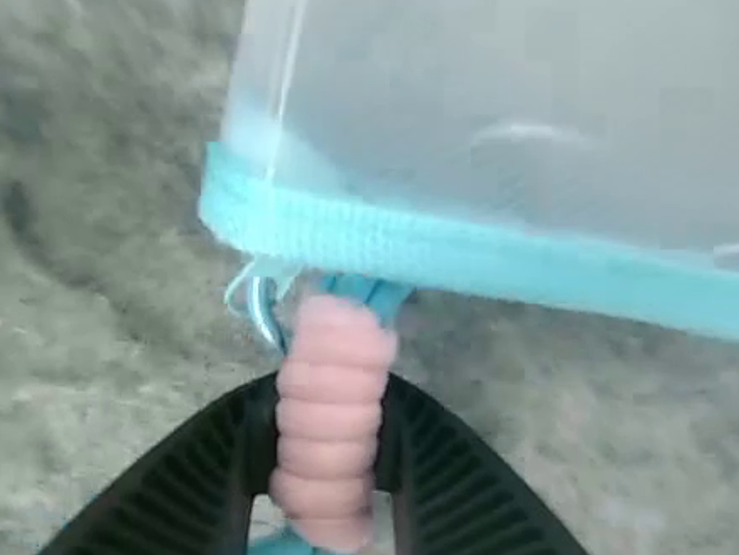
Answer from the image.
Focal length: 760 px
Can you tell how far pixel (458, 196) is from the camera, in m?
0.137 metres
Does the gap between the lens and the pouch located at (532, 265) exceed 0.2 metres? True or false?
False
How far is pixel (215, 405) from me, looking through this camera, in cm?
11.7 centimetres
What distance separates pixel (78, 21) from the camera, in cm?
12.4 centimetres
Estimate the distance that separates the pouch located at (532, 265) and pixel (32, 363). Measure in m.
0.098 metres
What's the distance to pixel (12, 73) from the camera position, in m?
0.128 metres
